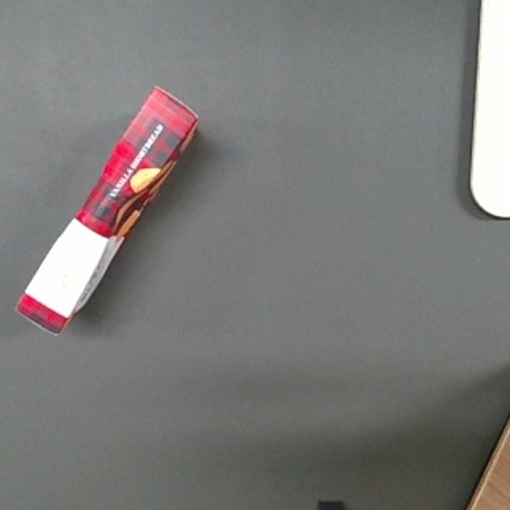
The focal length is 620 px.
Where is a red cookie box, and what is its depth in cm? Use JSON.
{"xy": [108, 212], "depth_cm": 47.9}
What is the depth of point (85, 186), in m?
0.58
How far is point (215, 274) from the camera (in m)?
0.60
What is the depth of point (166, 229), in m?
0.59
